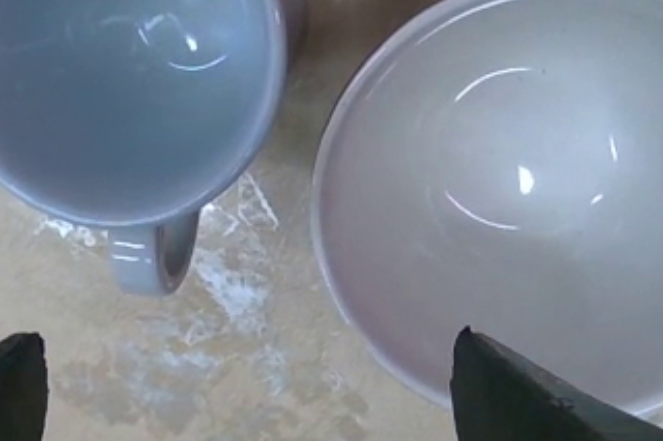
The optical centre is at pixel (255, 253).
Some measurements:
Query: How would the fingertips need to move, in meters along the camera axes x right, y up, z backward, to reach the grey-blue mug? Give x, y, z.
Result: [-0.043, 0.085, -0.090]
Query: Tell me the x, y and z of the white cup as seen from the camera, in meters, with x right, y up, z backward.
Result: [0.097, 0.020, -0.253]
